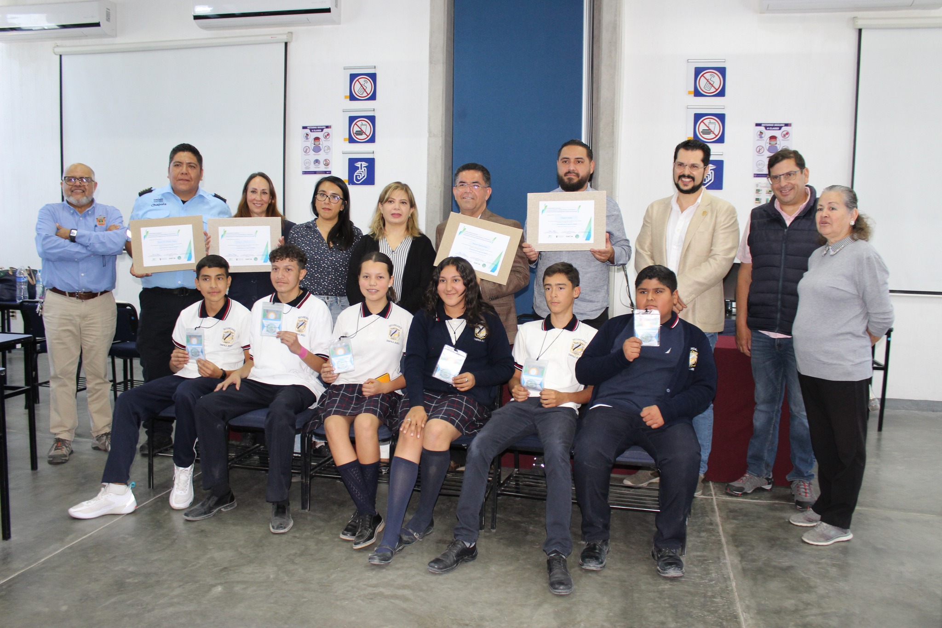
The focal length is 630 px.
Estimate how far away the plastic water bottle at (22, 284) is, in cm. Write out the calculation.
Endpoints: (20, 267), (20, 301)
Actual size ≈ 29.8 cm
Size in pixels = 301 - 267 = 34 px
Depth = focal length × actual size / size in pixels = 630 × 29.8 / 34 = 552.2 cm
